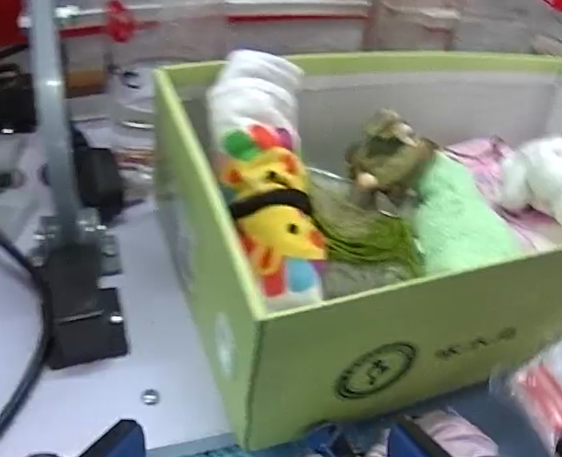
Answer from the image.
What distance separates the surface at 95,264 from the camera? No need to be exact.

about 255mm

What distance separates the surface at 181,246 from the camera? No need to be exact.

about 272mm

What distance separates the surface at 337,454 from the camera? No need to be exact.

about 212mm

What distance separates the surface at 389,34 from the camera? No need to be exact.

about 355mm

